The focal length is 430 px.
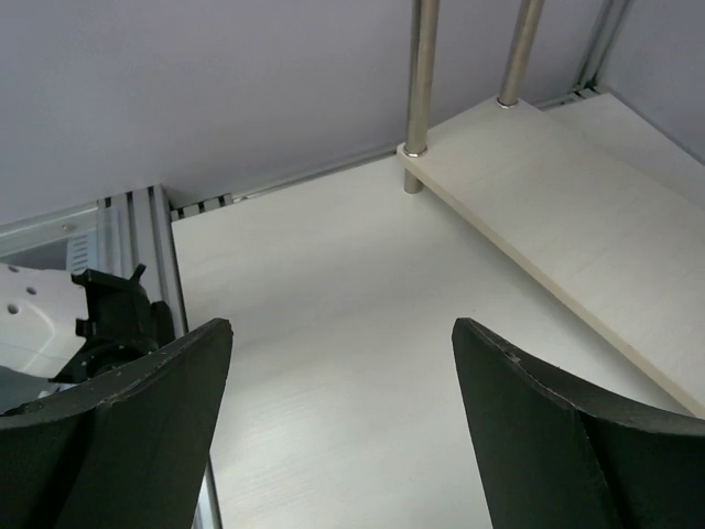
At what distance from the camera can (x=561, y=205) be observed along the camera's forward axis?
0.47m

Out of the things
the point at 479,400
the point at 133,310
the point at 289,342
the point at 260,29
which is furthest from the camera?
the point at 260,29

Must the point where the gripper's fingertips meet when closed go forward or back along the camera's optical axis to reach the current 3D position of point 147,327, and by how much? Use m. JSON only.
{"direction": "forward", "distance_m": 0.199}

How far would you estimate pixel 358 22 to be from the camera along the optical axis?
0.55m

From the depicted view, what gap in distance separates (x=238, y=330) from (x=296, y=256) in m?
0.12

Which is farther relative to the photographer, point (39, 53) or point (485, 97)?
point (485, 97)

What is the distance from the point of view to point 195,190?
0.65m

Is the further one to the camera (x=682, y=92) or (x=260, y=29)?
(x=682, y=92)

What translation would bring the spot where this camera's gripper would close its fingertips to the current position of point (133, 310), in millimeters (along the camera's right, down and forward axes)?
(-173, 14, 198)

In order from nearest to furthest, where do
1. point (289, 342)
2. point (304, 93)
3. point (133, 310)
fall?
1. point (133, 310)
2. point (289, 342)
3. point (304, 93)

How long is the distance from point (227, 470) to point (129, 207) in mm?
391

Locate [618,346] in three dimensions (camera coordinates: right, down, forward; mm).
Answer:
(239, 70, 383)

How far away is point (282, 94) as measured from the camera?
1.907ft

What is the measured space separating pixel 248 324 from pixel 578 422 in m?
0.44

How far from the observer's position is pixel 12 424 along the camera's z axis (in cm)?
6.0

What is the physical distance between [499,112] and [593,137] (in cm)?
16.9

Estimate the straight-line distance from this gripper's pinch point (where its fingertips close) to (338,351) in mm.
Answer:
313

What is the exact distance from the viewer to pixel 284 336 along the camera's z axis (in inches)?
18.41

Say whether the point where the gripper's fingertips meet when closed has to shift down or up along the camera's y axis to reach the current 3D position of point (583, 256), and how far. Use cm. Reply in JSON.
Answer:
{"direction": "up", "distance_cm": 3.2}

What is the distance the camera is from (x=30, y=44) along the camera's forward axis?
0.44 m

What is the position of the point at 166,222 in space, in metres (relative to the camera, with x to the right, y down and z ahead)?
(-0.250, -0.062, 0.579)

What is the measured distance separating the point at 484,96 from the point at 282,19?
356mm

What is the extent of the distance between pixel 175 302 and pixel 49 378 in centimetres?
19.9

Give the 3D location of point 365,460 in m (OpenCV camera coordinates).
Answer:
(0.012, 0.174, 0.389)

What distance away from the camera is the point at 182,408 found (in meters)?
0.10

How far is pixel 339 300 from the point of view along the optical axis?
0.49m
